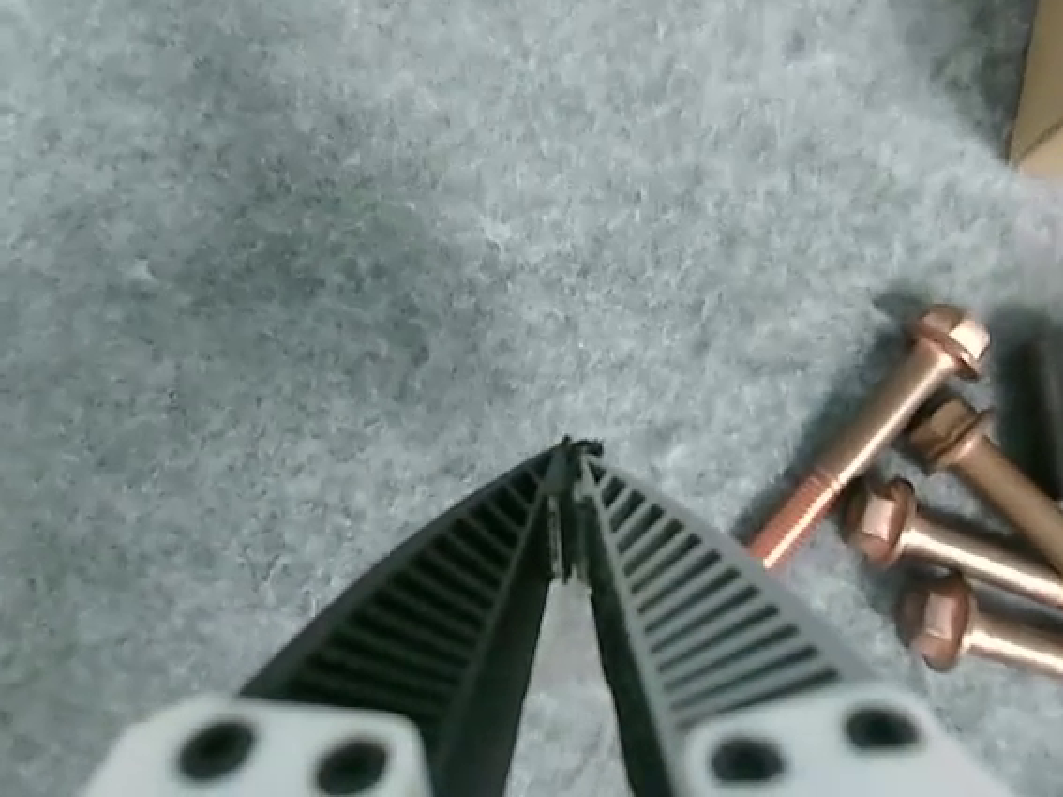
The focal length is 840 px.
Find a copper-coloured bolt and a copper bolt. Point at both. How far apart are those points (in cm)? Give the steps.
Copper-coloured bolt: at (943, 623), depth: about 17.9 cm
Copper bolt: at (951, 342), depth: about 18.3 cm
Gap across the image: about 5.9 cm
Depth gap = 18.3 - 17.9 = 0.4 cm
Distance = sqrt(gap across the image^2 + depth gap^2) = sqrt(5.9^2 + 0.4^2) = 5.9 cm
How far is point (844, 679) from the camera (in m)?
0.083
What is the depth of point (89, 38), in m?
0.219
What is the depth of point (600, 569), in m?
0.110
